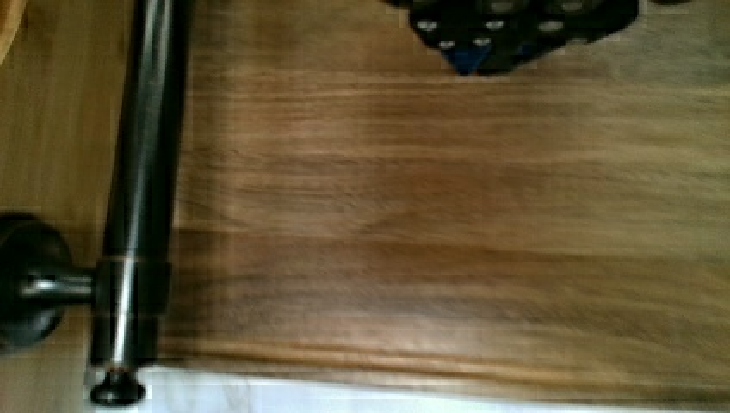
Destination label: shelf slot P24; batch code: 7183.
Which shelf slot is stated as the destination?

P24

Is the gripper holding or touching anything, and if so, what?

The gripper does not appear to be holding anything.

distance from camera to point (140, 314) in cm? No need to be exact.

18

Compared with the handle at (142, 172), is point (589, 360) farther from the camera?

yes

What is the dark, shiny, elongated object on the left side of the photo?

A metal bar handle

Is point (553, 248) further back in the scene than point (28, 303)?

yes

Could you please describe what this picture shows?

The picture shows a blurry view of a brown wooden surface with a dark, shiny metal bar mounted on the left, a pale area along the bottom, and part of a black gripper at the top.

